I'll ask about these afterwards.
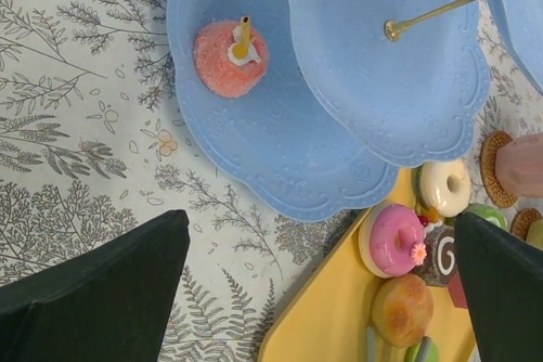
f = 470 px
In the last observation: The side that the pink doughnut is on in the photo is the right.
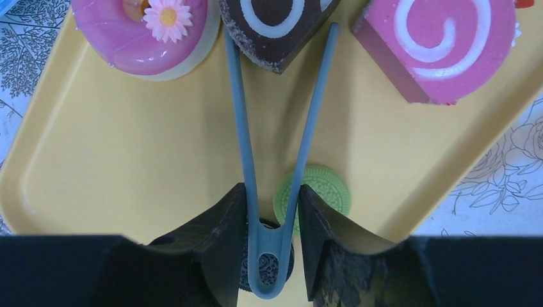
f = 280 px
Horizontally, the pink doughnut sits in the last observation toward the left.
